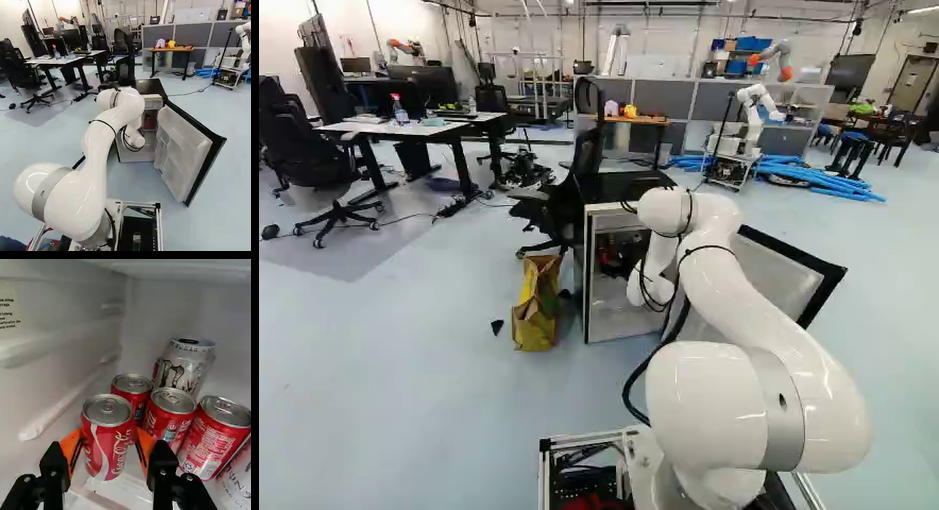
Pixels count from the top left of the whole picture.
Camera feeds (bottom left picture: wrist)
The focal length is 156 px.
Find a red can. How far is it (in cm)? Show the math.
Pixel: (107, 438)
Edges: (84, 437), (132, 437)
Size in pixels = 132 - 84 = 48 px
Actual size ≈ 5.2 cm
Distance = focal length · actual size / size in pixels = 156 · 5.2 / 48 = 16.9 cm
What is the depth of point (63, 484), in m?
0.12
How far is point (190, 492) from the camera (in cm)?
11.1
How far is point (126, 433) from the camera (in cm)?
16.2
